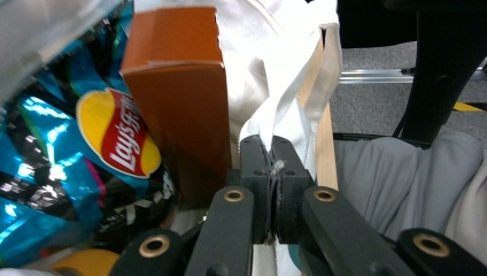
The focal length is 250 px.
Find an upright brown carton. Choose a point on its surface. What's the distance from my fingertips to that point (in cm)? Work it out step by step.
Where the fingertips would meet: at (264, 154), depth ~ 11.4 cm
Upright brown carton: at (178, 98), depth ~ 12.9 cm
Ahead = object depth - fingertip depth = 12.9 - 11.4 = 1.5 cm
Right of the fingertips ~ -4.3 cm
Down from the fingertips ~ -2.8 cm
Total distance = sqrt(ahead**2 + right**2 + down**2) = sqrt(1.5**2 + (-4.3)**2 + (-2.8)**2) = 5.3 cm
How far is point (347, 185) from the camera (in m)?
0.299
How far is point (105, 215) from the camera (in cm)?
13.1
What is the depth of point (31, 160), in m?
0.116
